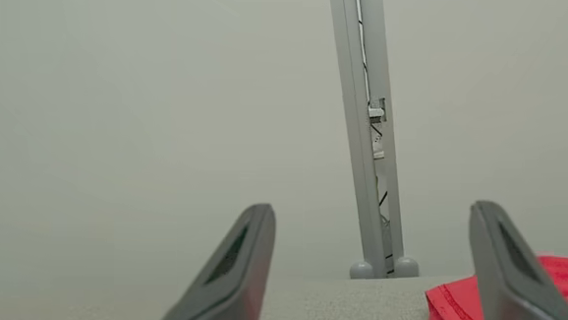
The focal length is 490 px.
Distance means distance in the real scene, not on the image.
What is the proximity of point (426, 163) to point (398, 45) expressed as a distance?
0.590 ft

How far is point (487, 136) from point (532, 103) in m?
0.08

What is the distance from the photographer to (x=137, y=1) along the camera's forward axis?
2.343 feet

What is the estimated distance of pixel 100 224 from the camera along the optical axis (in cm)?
84.5

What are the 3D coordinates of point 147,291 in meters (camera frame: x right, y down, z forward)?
(-0.146, 0.144, 0.567)

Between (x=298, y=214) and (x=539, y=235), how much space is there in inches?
14.58

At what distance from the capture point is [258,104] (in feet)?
2.38

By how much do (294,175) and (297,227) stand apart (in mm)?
87

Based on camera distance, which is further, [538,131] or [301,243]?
[301,243]

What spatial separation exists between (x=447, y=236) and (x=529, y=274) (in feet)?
2.24

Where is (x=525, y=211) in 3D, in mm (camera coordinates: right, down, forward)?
(357, 78, 677)

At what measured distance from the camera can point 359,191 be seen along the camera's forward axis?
0.73 metres

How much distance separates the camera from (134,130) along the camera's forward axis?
2.558ft

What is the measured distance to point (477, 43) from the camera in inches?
24.64

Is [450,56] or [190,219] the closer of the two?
[450,56]

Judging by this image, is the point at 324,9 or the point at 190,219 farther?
the point at 190,219

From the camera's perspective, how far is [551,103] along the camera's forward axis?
24.48 inches

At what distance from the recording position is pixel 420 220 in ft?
2.39

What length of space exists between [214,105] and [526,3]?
465mm

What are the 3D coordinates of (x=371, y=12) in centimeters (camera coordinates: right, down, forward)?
(12.1, -20.6, 65.4)

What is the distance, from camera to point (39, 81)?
30.80 inches
